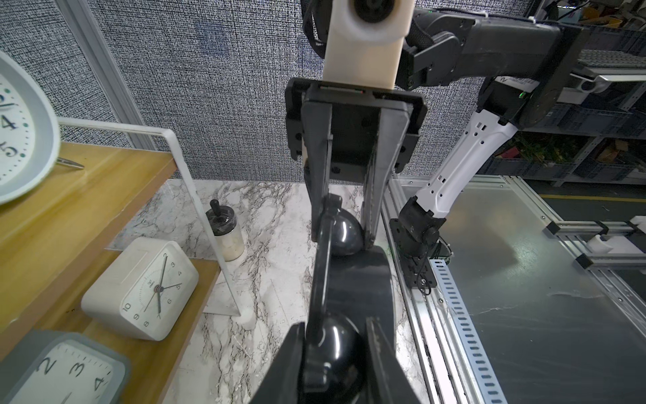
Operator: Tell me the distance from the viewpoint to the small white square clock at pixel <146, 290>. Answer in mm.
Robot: 227 mm
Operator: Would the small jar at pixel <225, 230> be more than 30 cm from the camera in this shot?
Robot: yep
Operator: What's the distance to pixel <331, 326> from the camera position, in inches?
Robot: 3.1 in
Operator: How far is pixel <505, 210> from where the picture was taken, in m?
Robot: 0.741 m
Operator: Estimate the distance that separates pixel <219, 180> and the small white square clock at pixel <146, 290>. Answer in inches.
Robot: 20.3 in
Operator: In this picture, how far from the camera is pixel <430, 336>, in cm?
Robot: 44.7 cm
